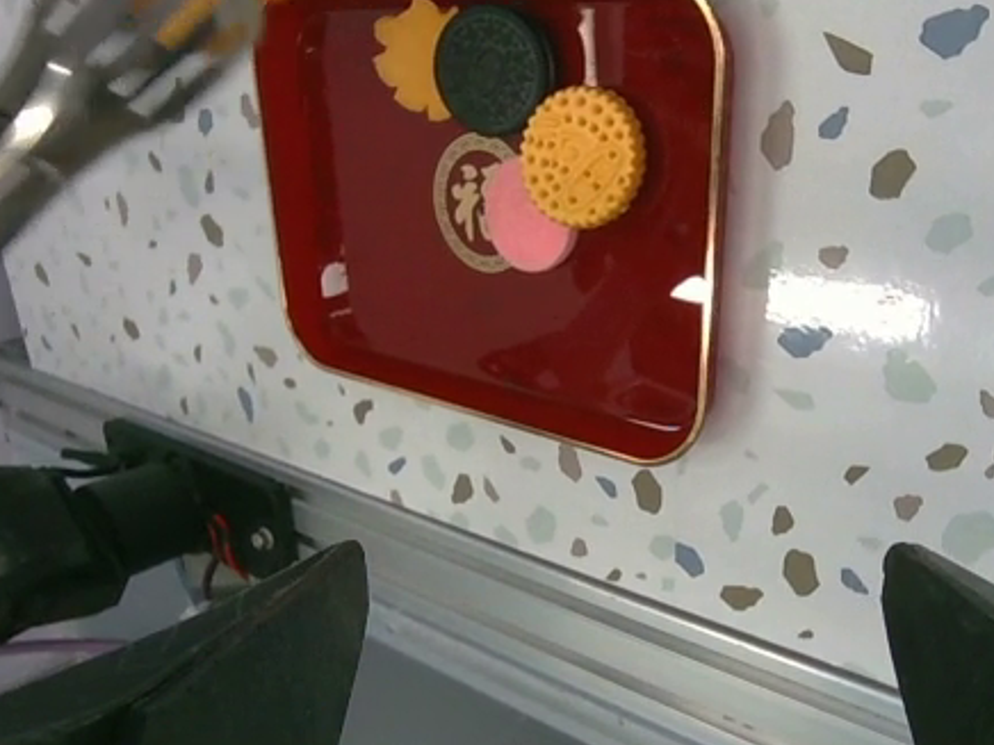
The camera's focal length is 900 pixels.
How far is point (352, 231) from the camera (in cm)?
41.7
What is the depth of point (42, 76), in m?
0.27
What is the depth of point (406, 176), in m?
0.39
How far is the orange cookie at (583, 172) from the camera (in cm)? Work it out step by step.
True size ≈ 4.7 cm
Edges: (583, 87), (583, 228)
Size in pixels = 228 - 87 = 141 px
Depth = focal length · true size / size in pixels = 900 · 4.7 / 141 = 30.0 cm
